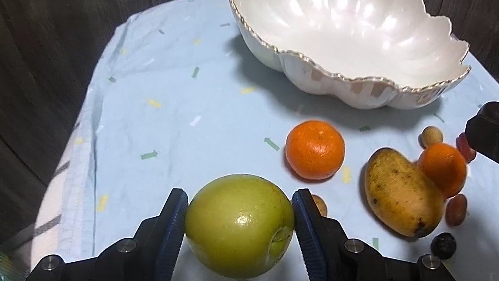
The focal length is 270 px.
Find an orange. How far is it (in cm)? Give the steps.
Location: (314, 150)
Opposite edges: (314, 120), (314, 179)
Apparent size = 179 - 120 = 59 px
Actual size: about 4.3 cm
Depth = focal length * actual size / apparent size = 270 * 4.3 / 59 = 19.7 cm
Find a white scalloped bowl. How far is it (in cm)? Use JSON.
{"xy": [341, 35], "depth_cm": 33.1}
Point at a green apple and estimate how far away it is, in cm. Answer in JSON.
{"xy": [239, 223], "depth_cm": 9.5}
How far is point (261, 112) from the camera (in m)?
0.245
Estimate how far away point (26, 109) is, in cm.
39.5
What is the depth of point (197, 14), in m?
0.381
